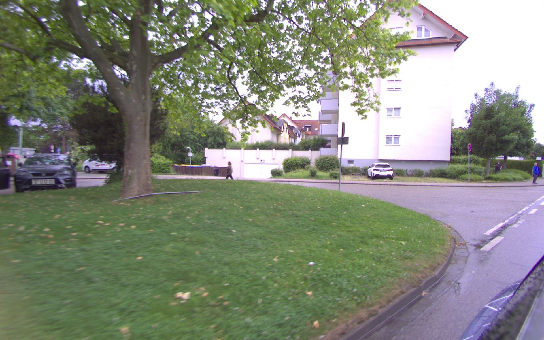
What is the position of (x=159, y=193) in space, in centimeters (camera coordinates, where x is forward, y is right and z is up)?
(731, -283, -66)

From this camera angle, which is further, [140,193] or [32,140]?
[32,140]

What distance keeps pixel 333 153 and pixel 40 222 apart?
90.4 ft

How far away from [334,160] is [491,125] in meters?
13.5

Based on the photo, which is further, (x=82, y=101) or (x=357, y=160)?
(x=357, y=160)

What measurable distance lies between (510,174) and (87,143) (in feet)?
102

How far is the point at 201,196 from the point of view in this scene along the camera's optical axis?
7.29 m

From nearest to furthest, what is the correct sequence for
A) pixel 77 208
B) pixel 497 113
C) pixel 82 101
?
1. pixel 77 208
2. pixel 82 101
3. pixel 497 113

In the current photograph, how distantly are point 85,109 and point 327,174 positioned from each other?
18882 millimetres

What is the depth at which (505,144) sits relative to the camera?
78.8ft

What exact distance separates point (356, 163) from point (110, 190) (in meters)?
26.6

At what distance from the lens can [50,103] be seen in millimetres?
24931

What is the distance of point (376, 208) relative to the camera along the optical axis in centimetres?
757

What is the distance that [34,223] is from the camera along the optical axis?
4.12 metres

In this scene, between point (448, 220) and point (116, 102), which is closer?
point (116, 102)

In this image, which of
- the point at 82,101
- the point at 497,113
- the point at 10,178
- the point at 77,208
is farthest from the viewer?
the point at 497,113

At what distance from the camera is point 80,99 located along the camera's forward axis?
11358 mm

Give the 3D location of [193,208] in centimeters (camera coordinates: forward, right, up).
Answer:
(561, -149, -81)

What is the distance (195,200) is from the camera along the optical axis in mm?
6544

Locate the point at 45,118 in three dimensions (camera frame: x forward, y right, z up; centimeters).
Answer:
(2329, -1847, 384)

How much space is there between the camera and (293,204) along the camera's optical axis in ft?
22.3

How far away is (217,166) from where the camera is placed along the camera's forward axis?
113ft

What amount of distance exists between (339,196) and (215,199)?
3.66 m
